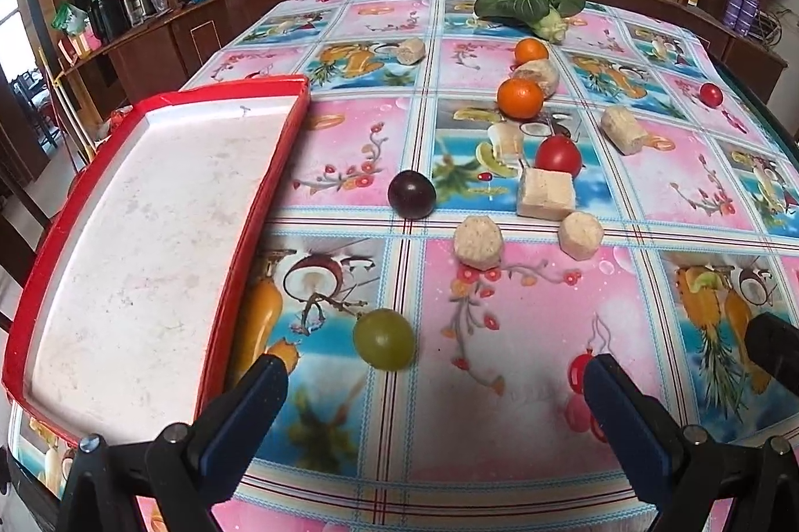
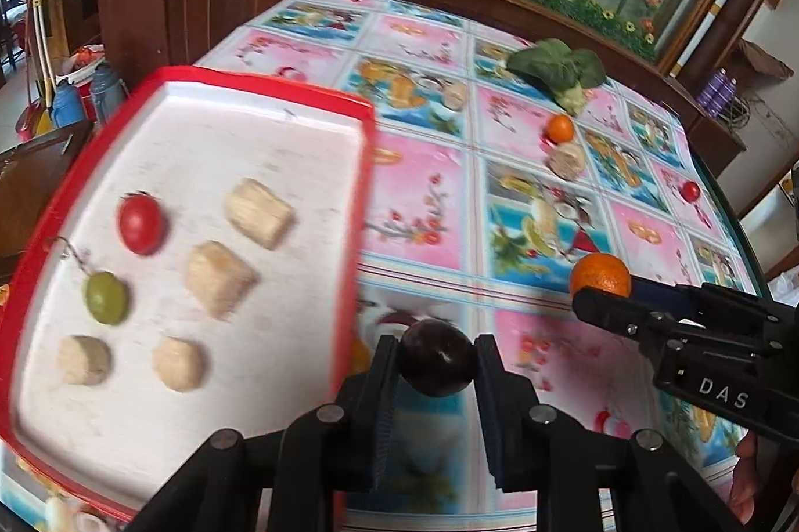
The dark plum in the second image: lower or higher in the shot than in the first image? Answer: lower
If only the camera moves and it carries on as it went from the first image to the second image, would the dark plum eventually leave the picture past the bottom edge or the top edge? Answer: the bottom edge
